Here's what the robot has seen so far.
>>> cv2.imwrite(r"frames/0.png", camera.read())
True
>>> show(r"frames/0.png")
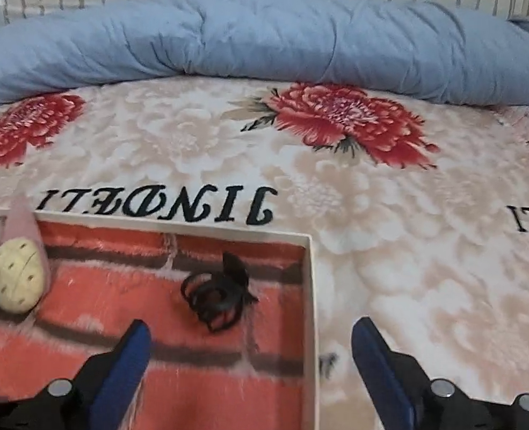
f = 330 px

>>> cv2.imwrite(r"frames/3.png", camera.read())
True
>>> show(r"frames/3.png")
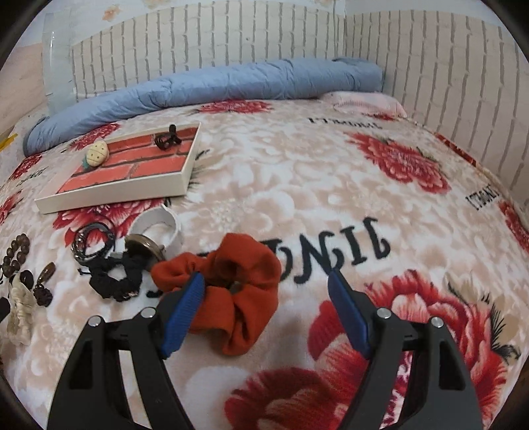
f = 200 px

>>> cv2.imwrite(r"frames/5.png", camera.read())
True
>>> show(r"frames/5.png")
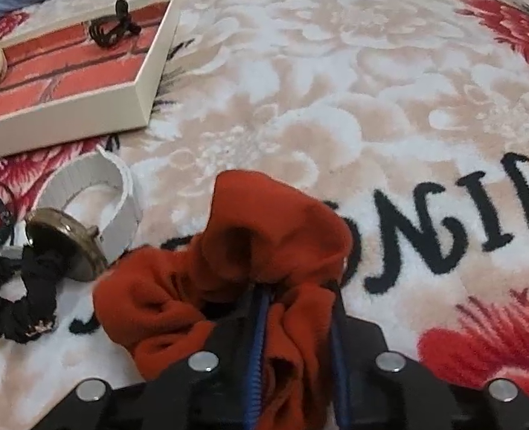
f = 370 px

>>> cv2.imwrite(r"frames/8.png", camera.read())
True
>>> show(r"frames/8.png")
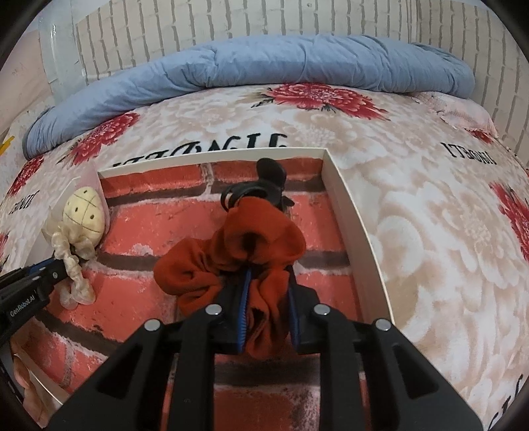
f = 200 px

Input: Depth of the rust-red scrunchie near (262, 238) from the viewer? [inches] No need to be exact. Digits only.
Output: 4
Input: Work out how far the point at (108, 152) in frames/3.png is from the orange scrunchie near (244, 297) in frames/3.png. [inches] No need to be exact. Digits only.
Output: 18
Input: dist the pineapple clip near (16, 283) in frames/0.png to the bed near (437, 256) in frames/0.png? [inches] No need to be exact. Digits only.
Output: 15
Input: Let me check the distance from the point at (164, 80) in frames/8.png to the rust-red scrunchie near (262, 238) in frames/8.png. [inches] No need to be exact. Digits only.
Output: 23
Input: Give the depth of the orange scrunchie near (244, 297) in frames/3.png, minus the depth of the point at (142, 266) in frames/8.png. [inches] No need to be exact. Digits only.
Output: -1
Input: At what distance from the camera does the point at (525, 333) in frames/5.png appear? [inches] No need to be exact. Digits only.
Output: 4
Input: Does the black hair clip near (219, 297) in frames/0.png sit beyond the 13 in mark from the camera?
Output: No.
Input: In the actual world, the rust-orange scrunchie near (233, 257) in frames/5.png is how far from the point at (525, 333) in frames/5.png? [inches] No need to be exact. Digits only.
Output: 5
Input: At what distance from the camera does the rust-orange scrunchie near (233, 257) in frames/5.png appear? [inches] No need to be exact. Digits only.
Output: 4
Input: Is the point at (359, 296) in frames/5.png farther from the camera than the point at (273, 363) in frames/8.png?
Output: Yes.
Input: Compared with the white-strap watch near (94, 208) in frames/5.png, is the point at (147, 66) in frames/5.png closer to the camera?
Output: No.
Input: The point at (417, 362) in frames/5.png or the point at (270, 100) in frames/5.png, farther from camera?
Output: point at (270, 100) in frames/5.png
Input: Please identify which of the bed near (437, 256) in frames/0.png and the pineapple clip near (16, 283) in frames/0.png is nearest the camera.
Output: pineapple clip
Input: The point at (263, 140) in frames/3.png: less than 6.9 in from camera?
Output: No.
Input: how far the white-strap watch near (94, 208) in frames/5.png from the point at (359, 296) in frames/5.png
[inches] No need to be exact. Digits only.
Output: 6
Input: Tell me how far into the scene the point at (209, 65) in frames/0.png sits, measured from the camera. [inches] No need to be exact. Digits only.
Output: 22
